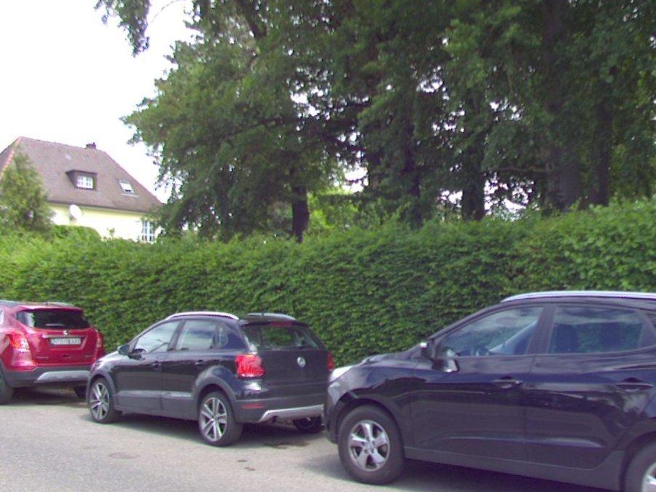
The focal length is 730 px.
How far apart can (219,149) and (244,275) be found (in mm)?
8361

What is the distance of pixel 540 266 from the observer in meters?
9.38

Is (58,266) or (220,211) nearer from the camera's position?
(58,266)

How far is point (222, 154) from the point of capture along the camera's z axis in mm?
22991

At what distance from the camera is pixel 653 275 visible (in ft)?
27.4

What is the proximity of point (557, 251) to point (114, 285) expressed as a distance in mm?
10602

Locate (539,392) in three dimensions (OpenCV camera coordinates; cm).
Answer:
(157, 106, 527)

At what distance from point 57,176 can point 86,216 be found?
336 cm

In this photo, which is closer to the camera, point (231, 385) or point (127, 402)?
point (231, 385)

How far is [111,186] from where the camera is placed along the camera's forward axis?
160 ft

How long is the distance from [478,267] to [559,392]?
5.03 meters

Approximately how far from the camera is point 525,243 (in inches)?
384

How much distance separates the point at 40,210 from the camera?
34.5 meters

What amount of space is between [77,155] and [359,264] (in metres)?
41.8

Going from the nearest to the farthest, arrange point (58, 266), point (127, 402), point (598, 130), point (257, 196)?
point (127, 402) → point (598, 130) → point (58, 266) → point (257, 196)

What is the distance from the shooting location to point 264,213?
78.6ft

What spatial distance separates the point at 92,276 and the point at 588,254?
11.8m

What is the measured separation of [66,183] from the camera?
46413 mm

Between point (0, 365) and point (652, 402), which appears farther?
point (0, 365)

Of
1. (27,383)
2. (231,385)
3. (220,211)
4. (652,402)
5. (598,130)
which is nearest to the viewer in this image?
(652,402)

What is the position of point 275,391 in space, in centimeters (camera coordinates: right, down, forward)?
(-57, 155, 798)

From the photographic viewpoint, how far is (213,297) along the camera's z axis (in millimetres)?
14186

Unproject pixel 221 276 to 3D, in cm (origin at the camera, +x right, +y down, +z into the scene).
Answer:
(-201, 57, 1406)
